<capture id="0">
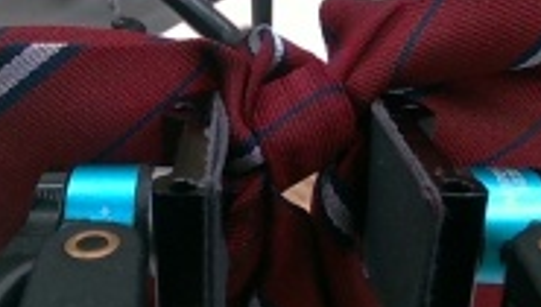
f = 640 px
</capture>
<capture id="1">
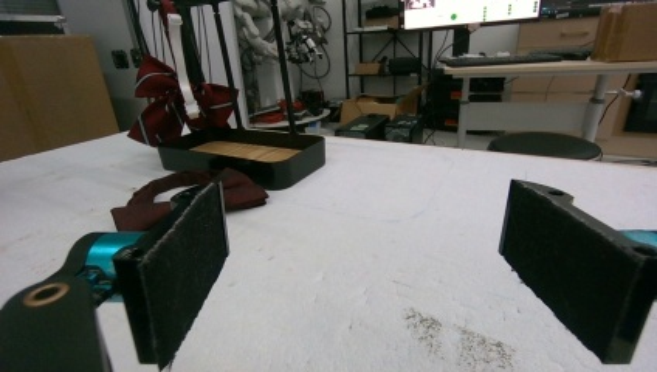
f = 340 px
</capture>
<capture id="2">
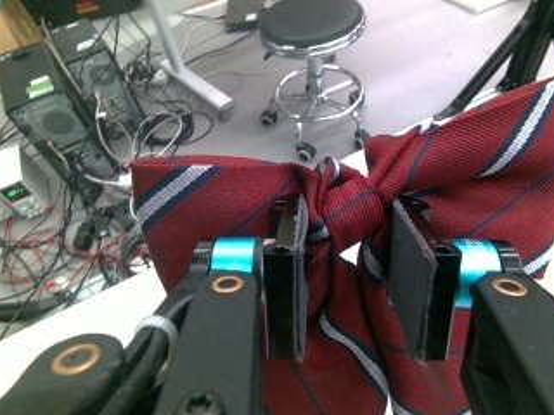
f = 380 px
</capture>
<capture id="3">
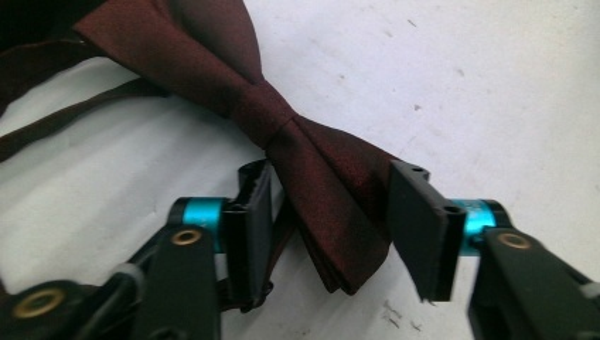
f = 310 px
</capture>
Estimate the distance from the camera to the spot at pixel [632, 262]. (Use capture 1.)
about 5.1 centimeters
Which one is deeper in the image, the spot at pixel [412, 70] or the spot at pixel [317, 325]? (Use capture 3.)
the spot at pixel [412, 70]
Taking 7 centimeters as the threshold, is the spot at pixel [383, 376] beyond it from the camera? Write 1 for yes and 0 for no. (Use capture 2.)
1
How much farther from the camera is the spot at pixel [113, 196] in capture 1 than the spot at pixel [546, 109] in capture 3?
20.4 centimeters
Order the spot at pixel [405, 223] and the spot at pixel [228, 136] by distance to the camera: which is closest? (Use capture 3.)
the spot at pixel [405, 223]
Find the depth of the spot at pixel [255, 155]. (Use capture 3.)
about 11.4 centimeters
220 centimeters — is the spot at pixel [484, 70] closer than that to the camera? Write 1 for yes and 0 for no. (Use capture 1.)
1
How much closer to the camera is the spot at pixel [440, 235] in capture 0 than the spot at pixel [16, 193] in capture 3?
2.4 centimeters
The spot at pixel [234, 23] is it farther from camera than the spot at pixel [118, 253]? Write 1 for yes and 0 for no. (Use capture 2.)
1
